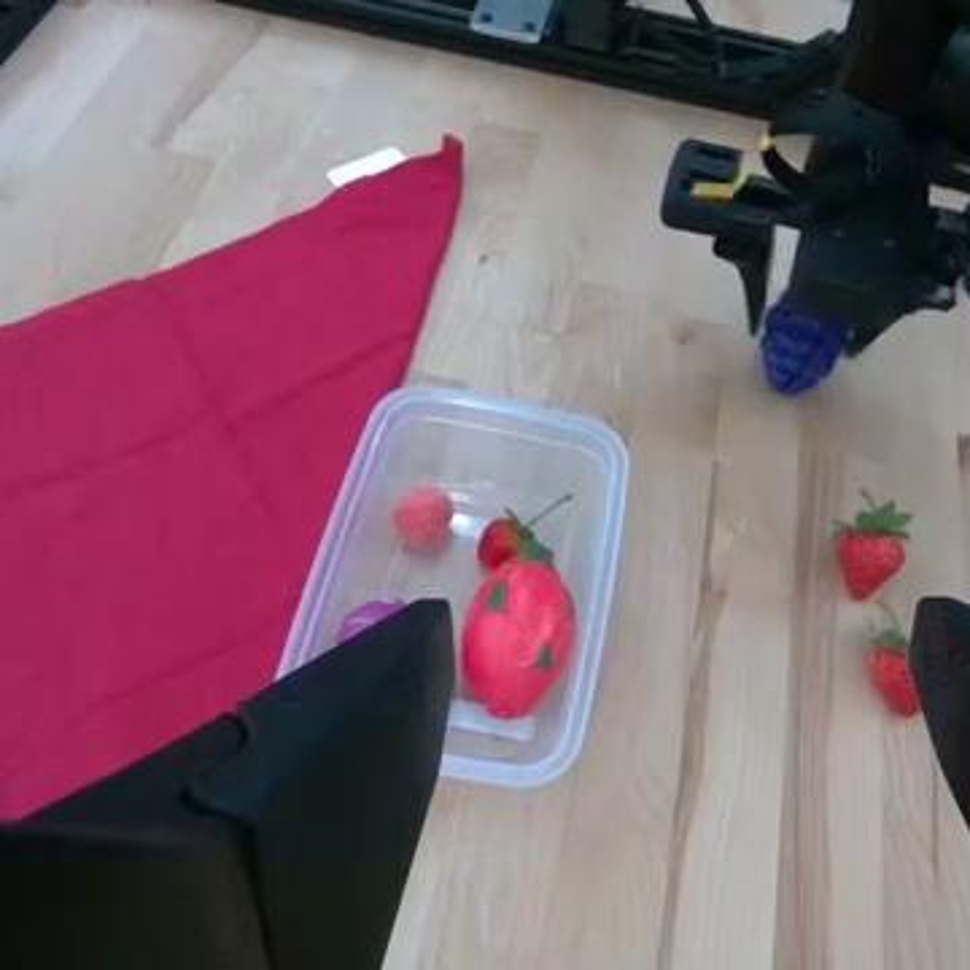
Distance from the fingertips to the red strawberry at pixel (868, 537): 346 millimeters.
